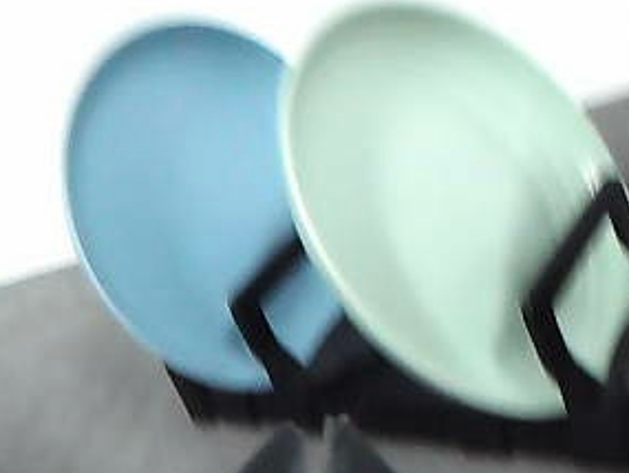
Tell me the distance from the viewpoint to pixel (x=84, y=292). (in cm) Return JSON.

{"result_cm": 79.7}

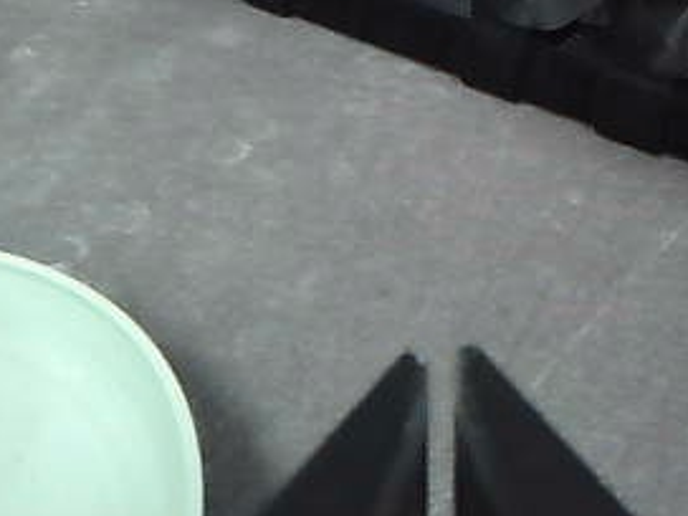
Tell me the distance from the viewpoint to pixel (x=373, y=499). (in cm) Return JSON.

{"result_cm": 9.4}

